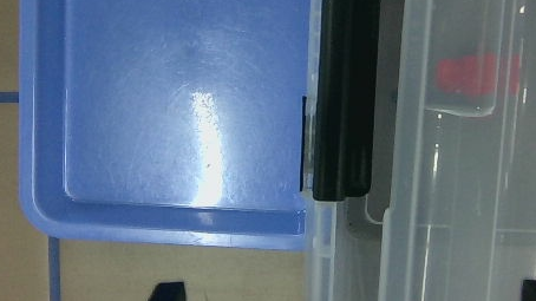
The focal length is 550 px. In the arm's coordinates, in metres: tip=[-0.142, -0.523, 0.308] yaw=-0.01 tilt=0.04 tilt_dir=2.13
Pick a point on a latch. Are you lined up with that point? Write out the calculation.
Latch: pixel (345, 28)
Spot straight below the gripper: (343, 179)
Gap right in the picture ≈ 0.001 m
Gap up in the picture ≈ 0.081 m
Picture right, in the arm's axes = (cos(yaw), sin(yaw)) = (cos(-0.01), sin(-0.01)) = (1.000, -0.010)
Picture up, in the arm's axes = (-sin(yaw), cos(yaw)) = (0.010, 1.000)
Move = gap right × picture right + gap up × picture up = 0.001 × (1.000, -0.010) + 0.081 × (0.010, 1.000) = (0.002, 0.081) m
New position = tip + move = (-0.142, -0.523) + (0.002, 0.081) = (-0.140, -0.442) m
Length of the move = √(0.002² + 0.081²) = 0.081 m
Lined up (within 0.02 m)? 0.081 ≥ 0.02, so no
